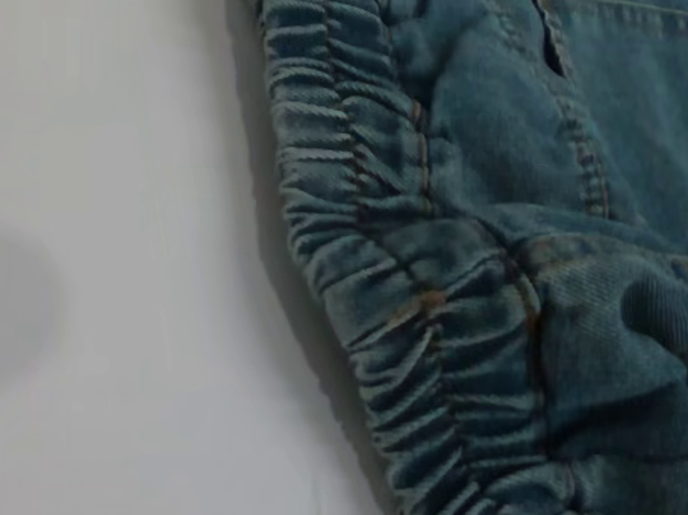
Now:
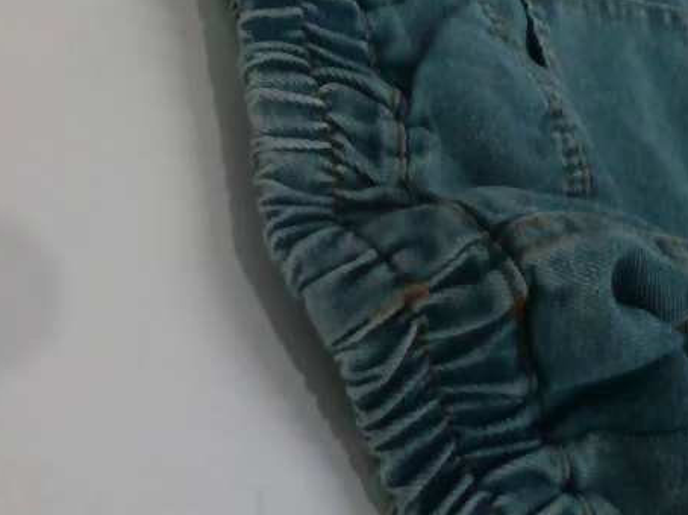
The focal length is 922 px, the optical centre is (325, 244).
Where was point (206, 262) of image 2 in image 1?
[234, 267]
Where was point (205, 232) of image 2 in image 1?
[232, 238]
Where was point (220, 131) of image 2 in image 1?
[246, 141]
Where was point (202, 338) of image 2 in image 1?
[230, 339]
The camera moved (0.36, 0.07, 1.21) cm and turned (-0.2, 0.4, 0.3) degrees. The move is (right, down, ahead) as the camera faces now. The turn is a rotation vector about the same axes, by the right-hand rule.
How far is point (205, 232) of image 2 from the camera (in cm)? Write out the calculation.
In image 1: (232, 238)
Lens distortion: small
Corrected for the turn = (232, 238) rotated by (0.2, -0.4, -0.3) degrees = (225, 235)
Shift in x = 225 - 205 = 20 px
Pixels from centre = 225 - 325 = -100 px
Depth = (focal length · move right - pixels from centre · move ahead) / shift = (922 · 0.36 - (-100) · 1.21) / 20 = (331.92 - (-121)) / 20 = 452.92 / 20 = 22.6 cm
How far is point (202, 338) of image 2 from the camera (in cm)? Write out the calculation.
In image 1: (230, 339)
Lens distortion: small
Corrected for the turn = (230, 339) rotated by (0.2, -0.4, -0.3) degrees = (224, 336)
Shift in x = 224 - 202 = 22 px
Pixels from centre = 224 - 325 = -101 px
Depth = (focal length · move right - pixels from centre · move ahead) / shift = (922 · 0.36 - (-101) · 1.21) / 22 = (331.92 - (-122.21)) / 22 = 454.13 / 22 = 20.6 cm
